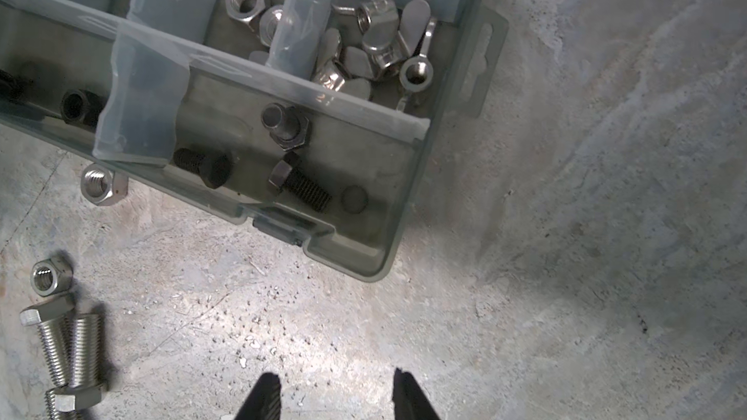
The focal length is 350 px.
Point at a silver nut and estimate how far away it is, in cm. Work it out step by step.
Location: (103, 182)
Edge pixels: (81, 178), (126, 195)
Span in pixels = sqrt((126 - 81)^2 + (195 - 178)^2) = 48 px
Real span: about 2.9 cm
Distance from the camera = focal length * real span / span in pixels = 350 * 2.9 / 48 = 21.1 cm
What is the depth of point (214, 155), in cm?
19.6
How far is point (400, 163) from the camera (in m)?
0.192
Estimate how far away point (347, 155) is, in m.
0.198
